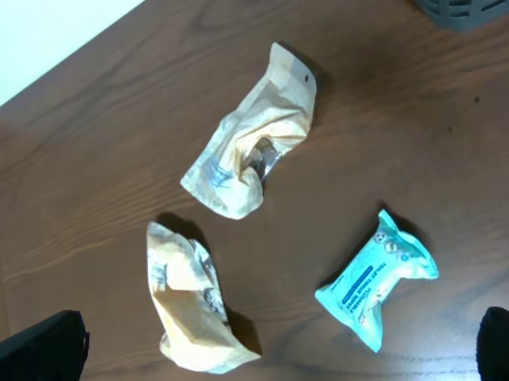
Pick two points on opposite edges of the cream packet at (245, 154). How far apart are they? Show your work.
True size ≈ 20.6 cm
Edges: (209, 208), (306, 66)
Apparent size = sqrt((306 - 209)^2 + (208 - 66)^2) = 172 px
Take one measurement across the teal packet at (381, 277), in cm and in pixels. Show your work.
True size ≈ 11.2 cm
Edges: (345, 323), (415, 236)
Apparent size = sqrt((415 - 345)^2 + (323 - 236)^2) = 112 px
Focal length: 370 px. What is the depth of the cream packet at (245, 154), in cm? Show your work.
Depth = focal length * true size / apparent size = 370 * 20.6 / 172 = 44.3 cm
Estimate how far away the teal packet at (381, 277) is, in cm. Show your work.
Depth = focal length * true size / apparent size = 370 * 11.2 / 112 = 37.0 cm
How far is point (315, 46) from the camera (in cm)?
45.6
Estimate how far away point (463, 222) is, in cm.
37.1
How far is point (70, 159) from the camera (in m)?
0.63
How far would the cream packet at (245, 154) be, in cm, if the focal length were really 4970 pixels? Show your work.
Depth = focal length * true size / apparent size = 4970 * 20.6 / 172 = 595.2 cm
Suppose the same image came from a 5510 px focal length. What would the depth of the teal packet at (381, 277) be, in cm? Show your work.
Depth = focal length * true size / apparent size = 5510 * 11.2 / 112 = 551.0 cm
